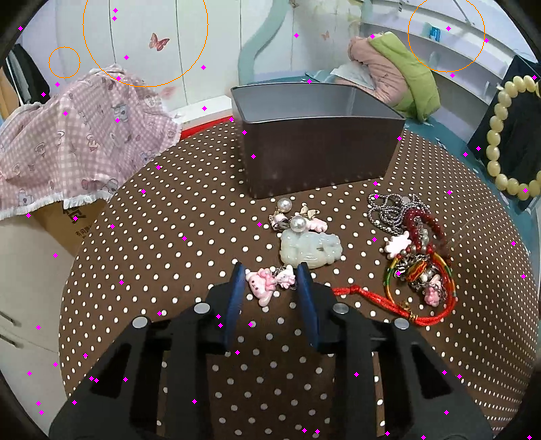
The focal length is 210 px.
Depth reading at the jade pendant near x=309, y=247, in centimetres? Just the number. 13.2
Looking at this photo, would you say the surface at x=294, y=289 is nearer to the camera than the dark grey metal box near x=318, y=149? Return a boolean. true
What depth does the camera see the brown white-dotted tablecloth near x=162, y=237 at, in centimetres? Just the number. 14.6
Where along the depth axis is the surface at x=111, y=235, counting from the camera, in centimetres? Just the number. 14.6
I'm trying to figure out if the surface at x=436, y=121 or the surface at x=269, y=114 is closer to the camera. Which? surface at x=269, y=114
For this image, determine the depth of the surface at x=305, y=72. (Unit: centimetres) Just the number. 133.6
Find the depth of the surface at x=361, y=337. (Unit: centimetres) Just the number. 5.9
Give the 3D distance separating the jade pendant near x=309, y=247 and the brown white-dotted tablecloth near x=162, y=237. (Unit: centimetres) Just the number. 11.1
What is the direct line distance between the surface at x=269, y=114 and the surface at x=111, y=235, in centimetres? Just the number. 20.1
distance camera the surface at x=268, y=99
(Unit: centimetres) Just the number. 19.1
